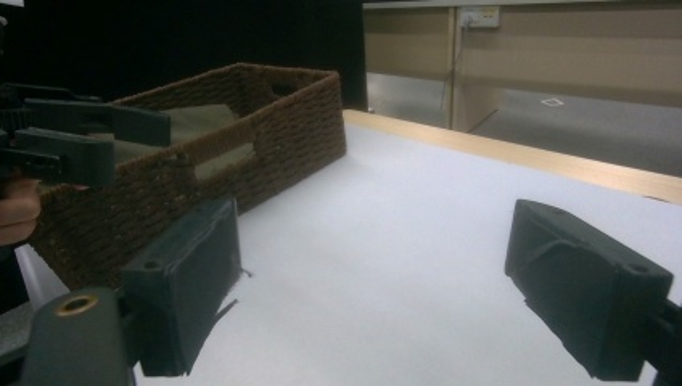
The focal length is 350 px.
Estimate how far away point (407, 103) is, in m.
2.46
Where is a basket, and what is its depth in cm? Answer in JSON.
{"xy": [242, 137], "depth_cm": 39.9}
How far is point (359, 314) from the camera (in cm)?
29.4
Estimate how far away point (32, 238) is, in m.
0.29
